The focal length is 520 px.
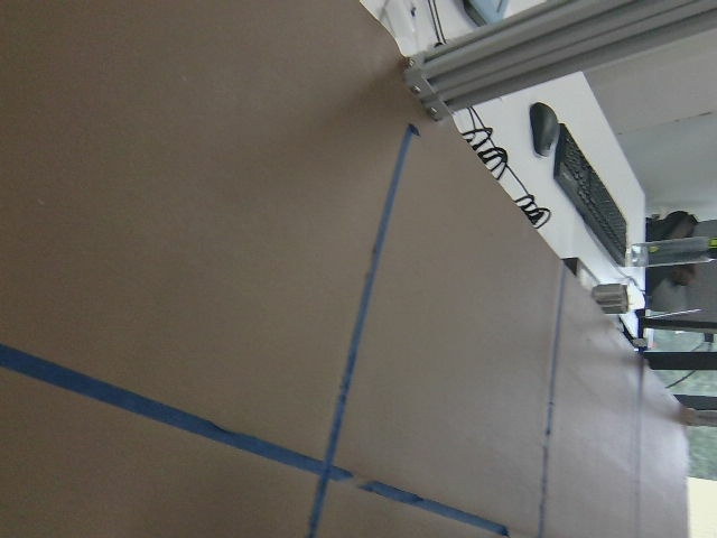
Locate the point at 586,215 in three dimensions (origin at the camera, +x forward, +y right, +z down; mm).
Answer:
(1070, 467, -116)

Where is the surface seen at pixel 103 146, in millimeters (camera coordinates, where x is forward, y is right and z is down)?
(312, -153, -75)

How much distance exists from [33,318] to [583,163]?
104.1cm

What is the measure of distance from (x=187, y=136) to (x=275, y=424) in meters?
0.222

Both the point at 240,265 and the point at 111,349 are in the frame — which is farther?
the point at 240,265

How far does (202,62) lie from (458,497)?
49.2 cm

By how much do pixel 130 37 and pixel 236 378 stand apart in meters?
0.238

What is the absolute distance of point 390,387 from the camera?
0.512 meters

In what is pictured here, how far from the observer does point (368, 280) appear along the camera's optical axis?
1.633ft

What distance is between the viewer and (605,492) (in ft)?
2.780

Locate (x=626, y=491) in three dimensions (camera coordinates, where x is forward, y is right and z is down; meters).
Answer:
(0.923, 0.476, 0.390)

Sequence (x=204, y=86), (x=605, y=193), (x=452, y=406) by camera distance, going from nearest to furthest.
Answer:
(x=204, y=86) < (x=452, y=406) < (x=605, y=193)

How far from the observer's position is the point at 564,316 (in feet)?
2.629

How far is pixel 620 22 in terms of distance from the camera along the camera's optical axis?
430 millimetres

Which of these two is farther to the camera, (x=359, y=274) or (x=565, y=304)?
(x=565, y=304)

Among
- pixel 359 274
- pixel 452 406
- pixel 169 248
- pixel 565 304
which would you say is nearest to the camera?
pixel 169 248

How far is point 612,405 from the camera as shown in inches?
35.98

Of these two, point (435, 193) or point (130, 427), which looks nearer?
point (130, 427)

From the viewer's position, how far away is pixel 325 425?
0.442 m

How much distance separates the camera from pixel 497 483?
623mm

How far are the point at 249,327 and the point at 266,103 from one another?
7.06 inches

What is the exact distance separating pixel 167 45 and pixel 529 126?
28.85 inches

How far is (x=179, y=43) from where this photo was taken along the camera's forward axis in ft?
1.168
